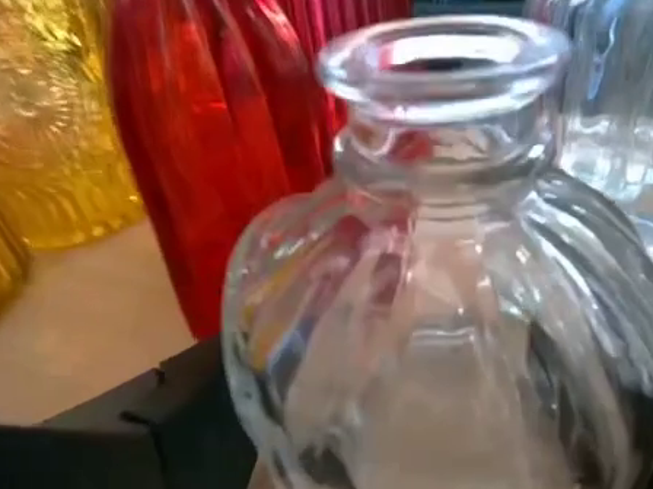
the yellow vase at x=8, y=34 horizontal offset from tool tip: 122 mm left.
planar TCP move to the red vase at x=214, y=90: 49 mm left, 51 mm up.
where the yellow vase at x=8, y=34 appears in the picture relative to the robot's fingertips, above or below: Above.
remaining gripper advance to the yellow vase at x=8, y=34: 53 mm.
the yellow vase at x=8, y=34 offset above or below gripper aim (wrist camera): 66 mm up.
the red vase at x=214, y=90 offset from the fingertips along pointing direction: 12 mm.
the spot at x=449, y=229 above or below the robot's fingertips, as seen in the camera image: Above.
